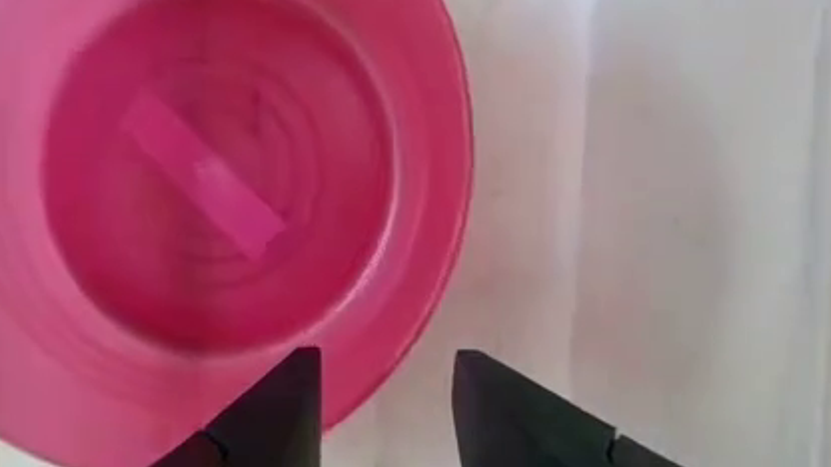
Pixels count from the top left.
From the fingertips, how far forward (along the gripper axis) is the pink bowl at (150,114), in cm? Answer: Approximately 6.6 centimetres.
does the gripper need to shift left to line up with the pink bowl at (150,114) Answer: Yes.
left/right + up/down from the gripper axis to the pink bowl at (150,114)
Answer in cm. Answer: 5.6 centimetres to the left; 3.9 centimetres up.
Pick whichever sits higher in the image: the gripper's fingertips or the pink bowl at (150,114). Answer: The pink bowl at (150,114).
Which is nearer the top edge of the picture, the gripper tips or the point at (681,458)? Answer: The gripper tips.
